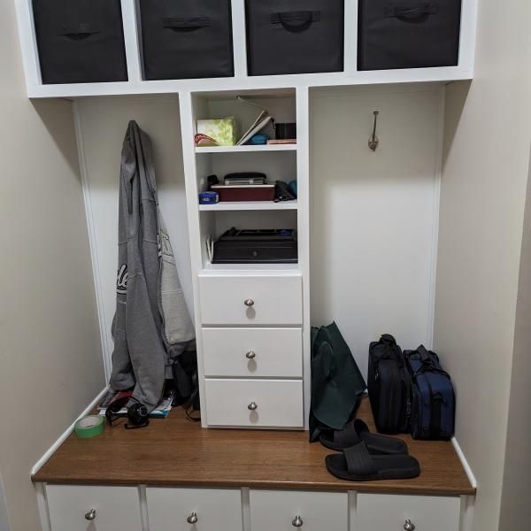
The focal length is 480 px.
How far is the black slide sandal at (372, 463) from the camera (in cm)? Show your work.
Edges: (325, 461), (418, 461)
True span ≈ 34.5 cm
Span in the image = 418 − 325 = 93 px
Distance from the camera = focal length × true span / span in the image = 480 × 34.5 / 93 = 178.1 cm
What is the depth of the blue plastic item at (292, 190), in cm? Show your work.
Edges: (294, 179), (295, 198)
True span ≈ 8.1 cm
Span in the image = √((295 − 294)² + (198 − 179)²) = 19 px
Distance from the camera = focal length × true span / span in the image = 480 × 8.1 / 19 = 204.6 cm
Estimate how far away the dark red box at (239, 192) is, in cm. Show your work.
Edges: (212, 190), (275, 189)
True span ≈ 26.6 cm
Span in the image = √((275 − 212)² + (190 − 189)²) = 63 px
Distance from the camera = focal length × true span / span in the image = 480 × 26.6 / 63 = 202.7 cm
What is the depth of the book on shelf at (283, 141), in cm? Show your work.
Edges: (267, 142), (296, 141)
True span ≈ 11.3 cm
Span in the image = √((296 − 267)² + (142 − 141)²) = 29 px
Distance from the camera = focal length × true span / span in the image = 480 × 11.3 / 29 = 187.0 cm
